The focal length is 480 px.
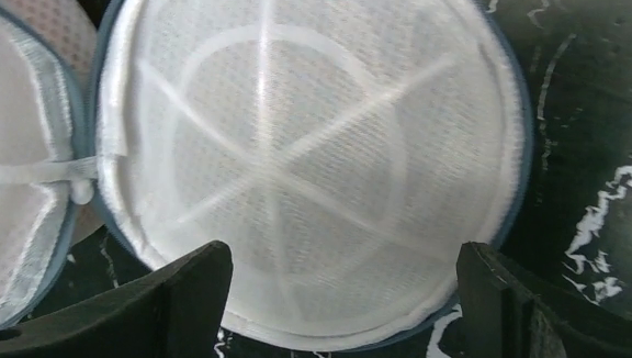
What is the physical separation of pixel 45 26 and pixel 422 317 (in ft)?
0.553

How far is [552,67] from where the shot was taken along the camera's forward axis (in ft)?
0.443

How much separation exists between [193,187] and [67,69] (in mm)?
57

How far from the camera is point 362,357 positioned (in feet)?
0.659

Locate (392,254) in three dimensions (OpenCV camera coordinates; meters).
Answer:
(0.027, 0.026, 0.162)

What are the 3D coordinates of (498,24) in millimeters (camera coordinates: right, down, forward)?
(55, -46, 139)

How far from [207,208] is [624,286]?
5.75 inches

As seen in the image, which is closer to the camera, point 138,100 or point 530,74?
point 530,74

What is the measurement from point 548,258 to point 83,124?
17.0 centimetres

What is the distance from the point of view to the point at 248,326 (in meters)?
0.198

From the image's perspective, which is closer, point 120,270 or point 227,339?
point 227,339

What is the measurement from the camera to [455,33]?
0.451 feet

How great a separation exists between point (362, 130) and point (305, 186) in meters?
0.027

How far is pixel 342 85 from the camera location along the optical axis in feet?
0.496

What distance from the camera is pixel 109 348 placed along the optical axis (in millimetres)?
79

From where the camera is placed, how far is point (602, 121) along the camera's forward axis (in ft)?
0.435

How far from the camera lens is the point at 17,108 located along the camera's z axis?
0.165 m

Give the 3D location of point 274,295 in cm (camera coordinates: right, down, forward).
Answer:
(-1.5, 4.5, 18.4)

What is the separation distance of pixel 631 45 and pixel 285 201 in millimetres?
115

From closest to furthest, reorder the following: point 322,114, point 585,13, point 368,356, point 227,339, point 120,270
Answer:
point 585,13
point 322,114
point 368,356
point 227,339
point 120,270

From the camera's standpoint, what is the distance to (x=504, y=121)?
0.138 m

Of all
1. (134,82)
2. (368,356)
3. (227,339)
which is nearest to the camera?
(134,82)

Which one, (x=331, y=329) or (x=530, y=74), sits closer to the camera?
(x=530, y=74)
